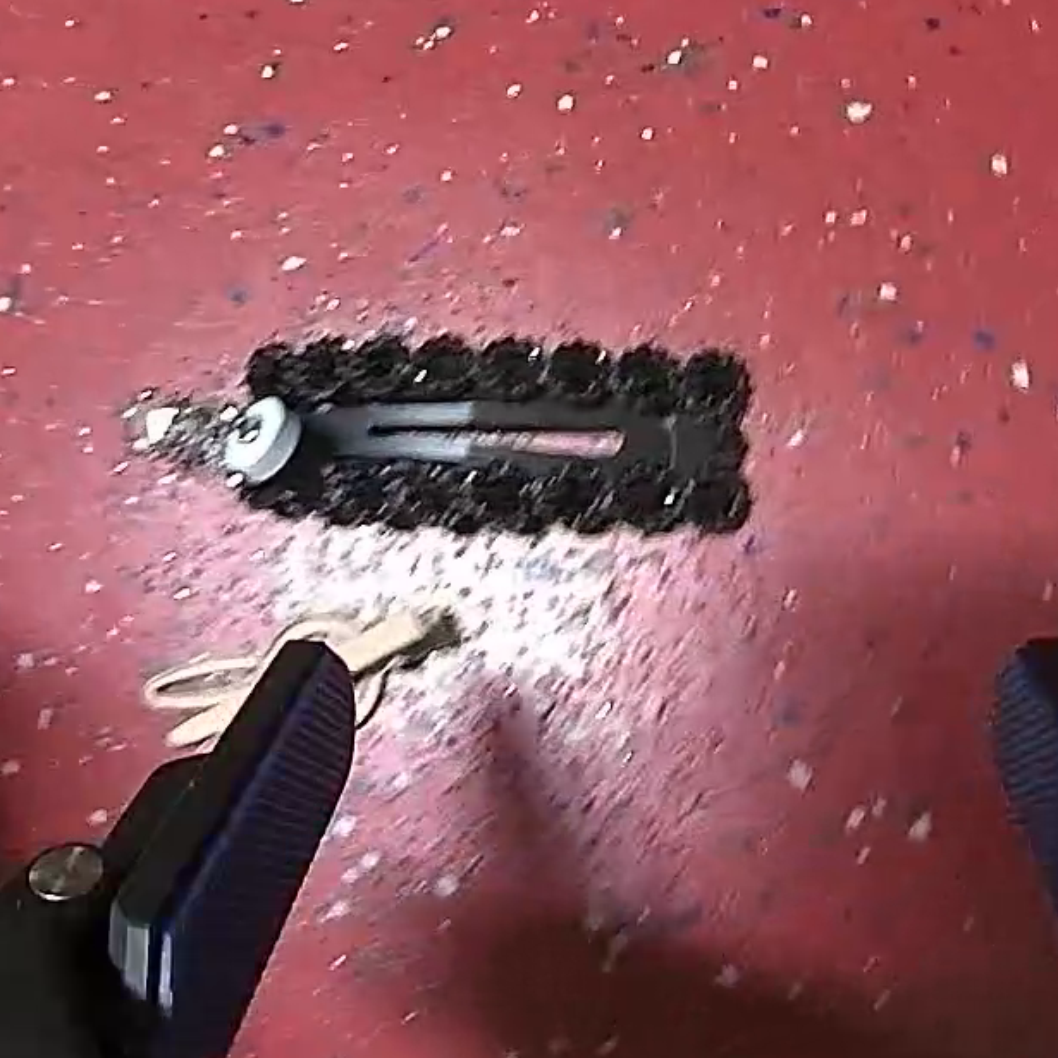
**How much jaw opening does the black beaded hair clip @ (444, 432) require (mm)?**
29 mm

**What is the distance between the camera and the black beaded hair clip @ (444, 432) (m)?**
0.158 m

